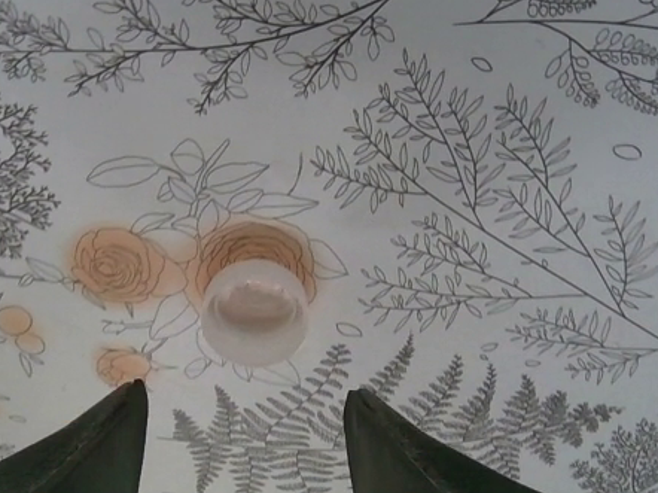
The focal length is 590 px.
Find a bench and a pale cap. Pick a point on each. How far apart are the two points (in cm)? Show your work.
Bench: pixel (547, 191), depth ≈ 16.0 cm
Pale cap: pixel (252, 310), depth ≈ 18.3 cm
Offset across the image ≈ 8.7 cm
Depth offset = 18.3 - 16.0 = 2.3 cm
Total distance = sqrt(offset across the image^2 + depth offset^2) = sqrt(8.7^2 + 2.3^2) = 9.0 cm
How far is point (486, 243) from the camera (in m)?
0.170
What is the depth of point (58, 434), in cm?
10.7
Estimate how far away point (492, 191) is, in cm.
16.0
